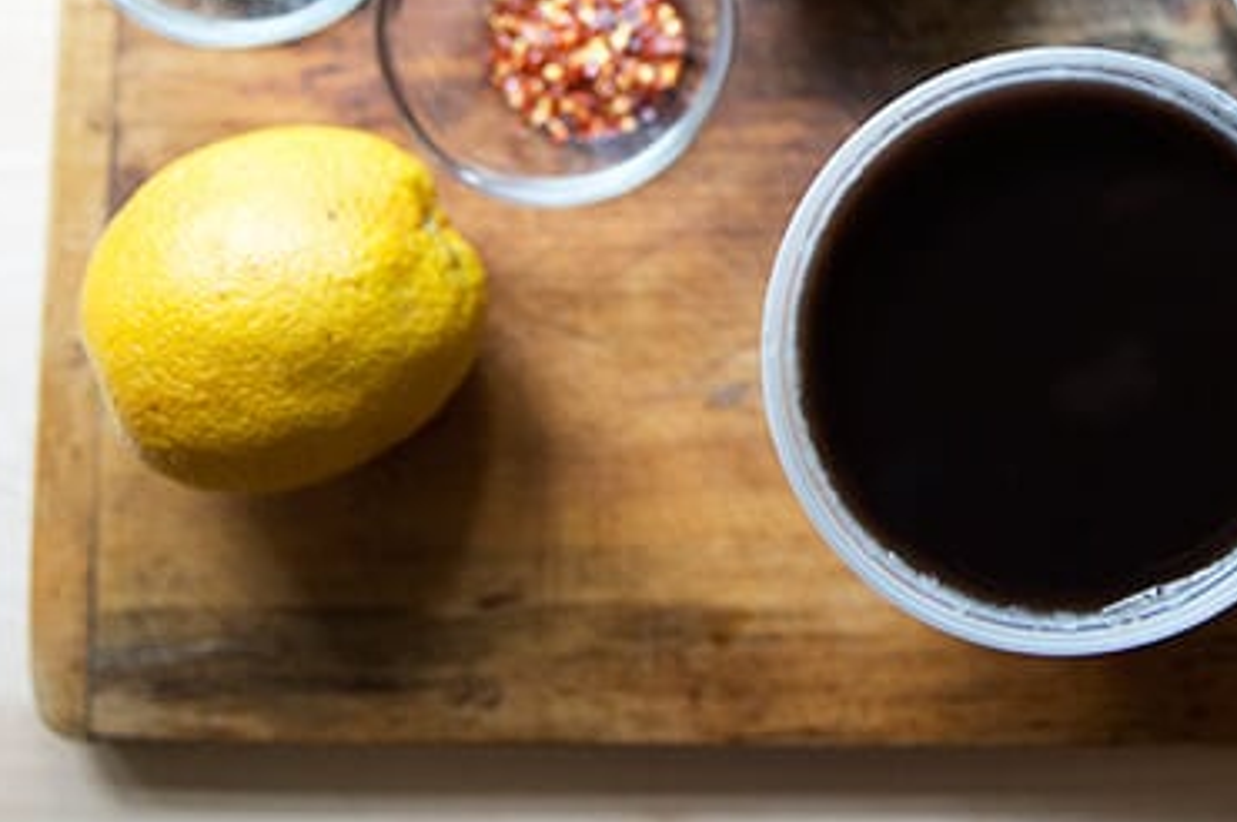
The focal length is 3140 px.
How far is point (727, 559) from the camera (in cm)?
75.4
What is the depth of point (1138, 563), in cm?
68.3
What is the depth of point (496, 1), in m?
0.76
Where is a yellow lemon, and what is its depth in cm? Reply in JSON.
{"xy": [279, 309], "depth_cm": 68.9}
